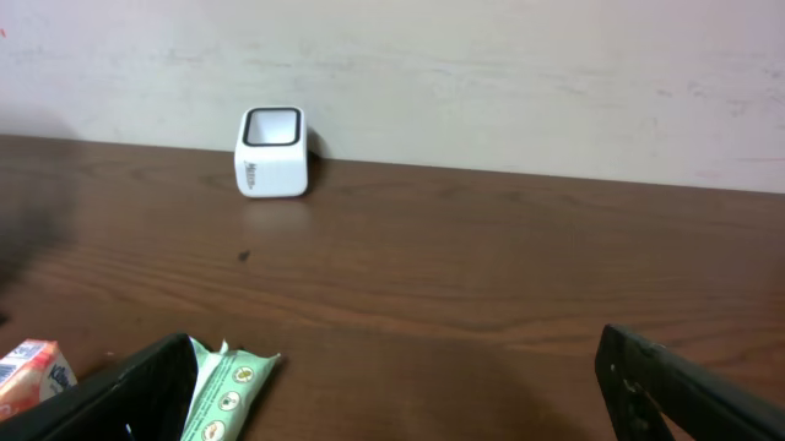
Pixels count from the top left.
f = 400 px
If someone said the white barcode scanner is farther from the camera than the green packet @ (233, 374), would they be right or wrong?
Right

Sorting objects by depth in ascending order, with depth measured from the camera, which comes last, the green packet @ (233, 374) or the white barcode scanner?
The white barcode scanner

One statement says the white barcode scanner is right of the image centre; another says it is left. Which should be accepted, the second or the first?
The second

